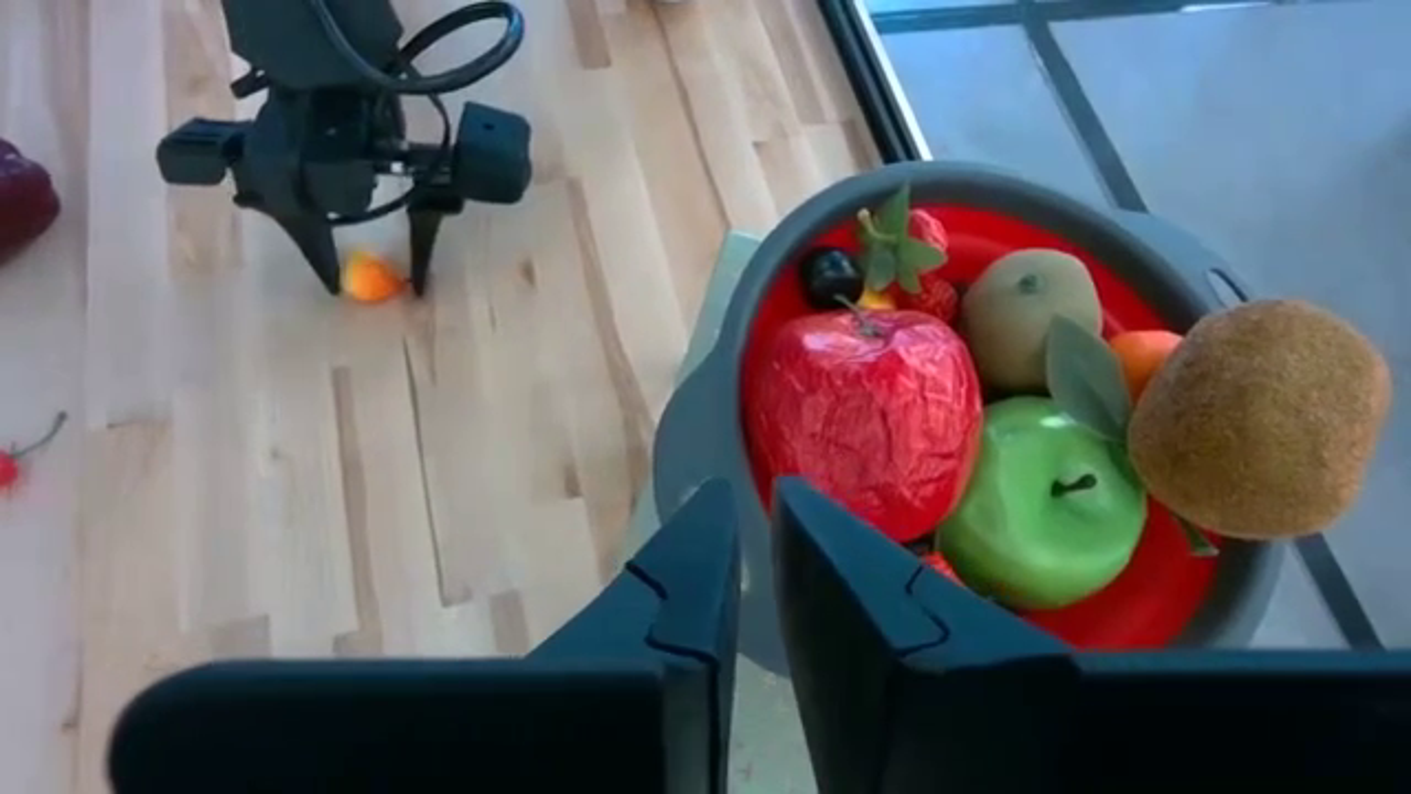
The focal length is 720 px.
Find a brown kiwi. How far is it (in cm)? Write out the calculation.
Pixel: (1266, 398)
Edge pixels: (1207, 528), (1317, 307)
Apparent size = sqrt((1317 - 1207)^2 + (528 - 307)^2) = 247 px
Physical size ≈ 7.3 cm
Distance = focal length * physical size / apparent size = 720 * 7.3 / 247 = 21.3 cm
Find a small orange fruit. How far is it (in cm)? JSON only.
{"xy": [375, 283], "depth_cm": 43.6}
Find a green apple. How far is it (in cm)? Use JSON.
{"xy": [1041, 532], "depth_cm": 23.9}
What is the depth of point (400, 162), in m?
0.382
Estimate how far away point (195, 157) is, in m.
0.364
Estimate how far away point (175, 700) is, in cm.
3.5
